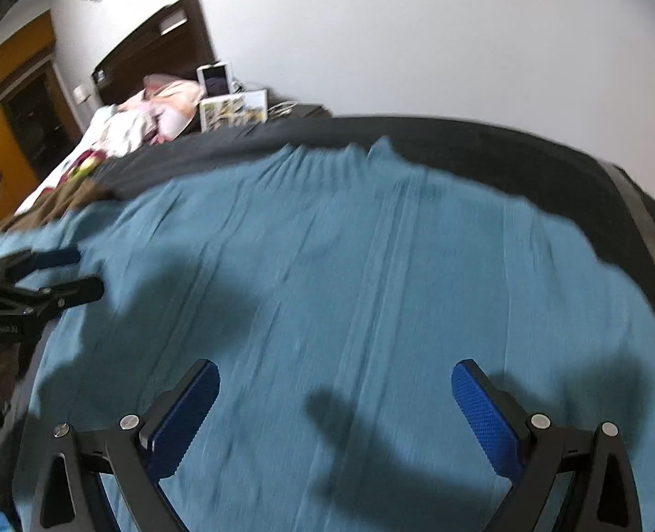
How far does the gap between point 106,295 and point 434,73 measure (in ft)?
2.827

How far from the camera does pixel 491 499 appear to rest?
0.276ft

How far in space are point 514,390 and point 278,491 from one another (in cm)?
13.3

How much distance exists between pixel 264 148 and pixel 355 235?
0.612 ft

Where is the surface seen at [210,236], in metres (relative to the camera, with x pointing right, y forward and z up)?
(-0.097, 0.221, 0.025)

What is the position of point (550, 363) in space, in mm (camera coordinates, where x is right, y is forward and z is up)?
(126, 116, -53)

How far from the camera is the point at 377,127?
311 mm

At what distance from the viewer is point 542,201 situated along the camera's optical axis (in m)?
0.208

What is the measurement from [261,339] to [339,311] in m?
0.049

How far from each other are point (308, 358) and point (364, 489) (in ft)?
0.252

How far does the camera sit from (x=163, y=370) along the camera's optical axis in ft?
0.501

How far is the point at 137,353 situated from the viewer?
0.162 meters

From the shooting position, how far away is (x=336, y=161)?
0.793 ft

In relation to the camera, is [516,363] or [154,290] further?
[154,290]

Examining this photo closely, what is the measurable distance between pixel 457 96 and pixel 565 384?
79.5 centimetres

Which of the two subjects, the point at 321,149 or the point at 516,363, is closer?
the point at 516,363

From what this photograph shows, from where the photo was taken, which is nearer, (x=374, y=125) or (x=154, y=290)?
(x=154, y=290)

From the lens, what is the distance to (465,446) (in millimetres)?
106

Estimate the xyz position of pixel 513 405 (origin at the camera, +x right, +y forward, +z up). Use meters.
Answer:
(0.058, 0.066, -0.043)

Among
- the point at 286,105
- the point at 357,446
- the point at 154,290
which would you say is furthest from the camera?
the point at 286,105

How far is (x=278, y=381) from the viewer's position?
14.3 centimetres

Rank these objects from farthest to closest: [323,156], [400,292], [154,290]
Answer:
[323,156]
[154,290]
[400,292]

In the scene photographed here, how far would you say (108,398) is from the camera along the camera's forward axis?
141 mm
